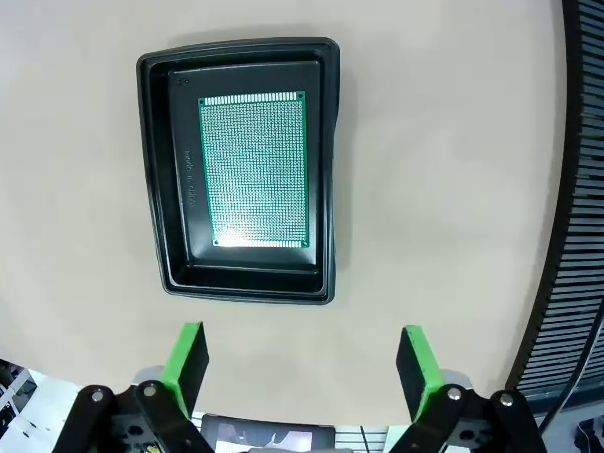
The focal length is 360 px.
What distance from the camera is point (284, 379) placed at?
34.4 cm

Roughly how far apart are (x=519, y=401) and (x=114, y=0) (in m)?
0.354

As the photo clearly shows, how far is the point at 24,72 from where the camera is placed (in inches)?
9.82

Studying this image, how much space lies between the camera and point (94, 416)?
82 millimetres

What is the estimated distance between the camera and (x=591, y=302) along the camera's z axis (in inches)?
9.87

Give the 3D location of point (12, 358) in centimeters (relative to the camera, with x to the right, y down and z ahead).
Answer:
(-47.8, 21.6, 42.0)

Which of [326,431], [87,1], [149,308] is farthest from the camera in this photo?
[326,431]

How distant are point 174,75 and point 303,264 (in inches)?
7.12

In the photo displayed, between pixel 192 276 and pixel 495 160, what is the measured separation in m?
0.260

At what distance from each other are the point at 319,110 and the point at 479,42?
130 mm

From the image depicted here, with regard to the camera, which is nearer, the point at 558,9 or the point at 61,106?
the point at 558,9

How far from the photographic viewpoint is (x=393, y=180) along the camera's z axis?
258 mm

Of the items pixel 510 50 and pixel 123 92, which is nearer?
pixel 510 50

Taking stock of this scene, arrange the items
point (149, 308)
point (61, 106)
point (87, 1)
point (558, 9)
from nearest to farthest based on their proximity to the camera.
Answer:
1. point (558, 9)
2. point (87, 1)
3. point (61, 106)
4. point (149, 308)

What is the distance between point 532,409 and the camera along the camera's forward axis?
28.7 centimetres

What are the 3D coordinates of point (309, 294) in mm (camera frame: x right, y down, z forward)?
(6, 51, 267)

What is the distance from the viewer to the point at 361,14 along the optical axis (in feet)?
0.709

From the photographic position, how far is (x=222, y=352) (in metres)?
0.339

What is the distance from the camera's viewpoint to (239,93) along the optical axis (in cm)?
24.4

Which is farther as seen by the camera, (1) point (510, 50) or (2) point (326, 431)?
(2) point (326, 431)

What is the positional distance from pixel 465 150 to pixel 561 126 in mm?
90

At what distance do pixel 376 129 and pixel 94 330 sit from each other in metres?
0.367

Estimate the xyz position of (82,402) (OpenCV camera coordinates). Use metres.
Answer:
(-0.068, 0.054, 0.087)
